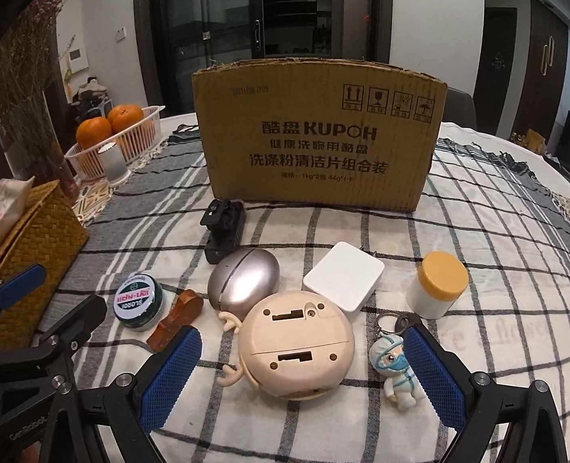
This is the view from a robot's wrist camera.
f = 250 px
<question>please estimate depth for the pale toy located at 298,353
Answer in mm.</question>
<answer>about 122 mm</answer>
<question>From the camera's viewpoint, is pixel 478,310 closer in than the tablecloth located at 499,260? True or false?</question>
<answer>true</answer>
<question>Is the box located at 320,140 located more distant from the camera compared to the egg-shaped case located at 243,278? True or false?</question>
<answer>true</answer>
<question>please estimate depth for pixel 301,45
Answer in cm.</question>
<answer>about 277.1 cm</answer>
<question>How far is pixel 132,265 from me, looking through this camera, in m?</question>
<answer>about 0.222 m</answer>
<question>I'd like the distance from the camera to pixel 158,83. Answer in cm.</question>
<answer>about 136.3 cm</answer>
